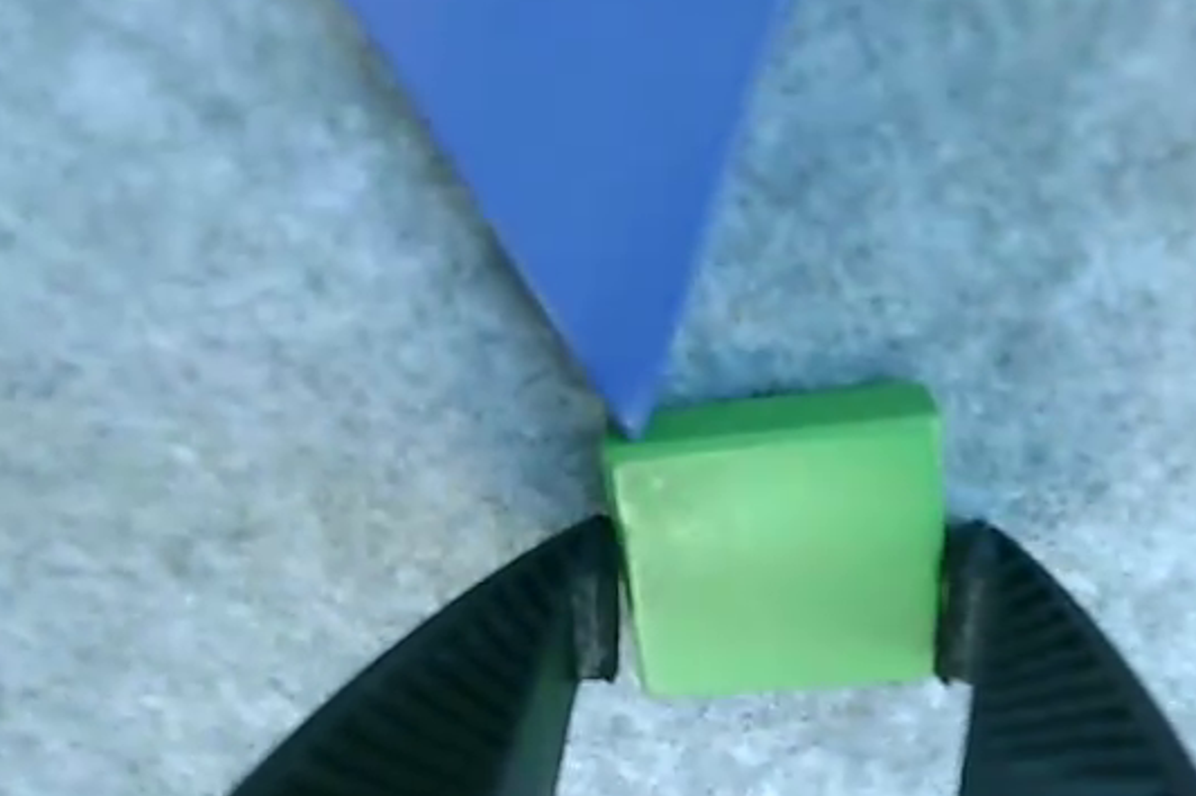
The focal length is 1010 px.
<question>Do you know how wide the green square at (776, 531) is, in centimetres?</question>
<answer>Around 3.3 cm across.</answer>
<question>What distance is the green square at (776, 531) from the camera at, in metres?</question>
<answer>About 0.106 m from the camera.</answer>
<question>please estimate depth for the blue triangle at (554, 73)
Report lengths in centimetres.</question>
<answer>9.0 cm, roughly.</answer>
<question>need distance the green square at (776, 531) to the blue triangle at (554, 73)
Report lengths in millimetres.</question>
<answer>That's roughly 51 mm.</answer>
